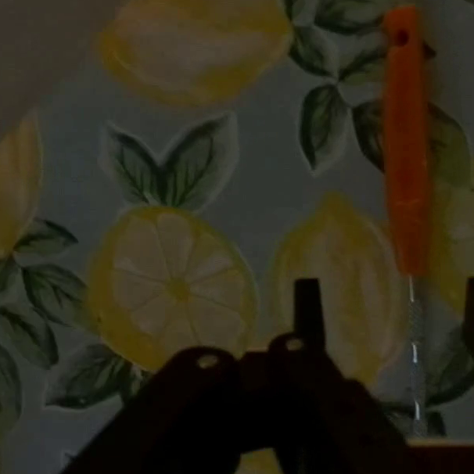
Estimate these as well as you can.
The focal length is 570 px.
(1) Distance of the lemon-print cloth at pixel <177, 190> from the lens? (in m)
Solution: 0.249
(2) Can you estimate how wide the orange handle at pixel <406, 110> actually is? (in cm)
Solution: 1.7
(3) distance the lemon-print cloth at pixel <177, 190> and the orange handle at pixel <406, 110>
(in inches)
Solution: 4.0
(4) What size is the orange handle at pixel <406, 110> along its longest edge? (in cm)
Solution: 10.6
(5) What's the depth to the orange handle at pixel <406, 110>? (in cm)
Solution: 22.4
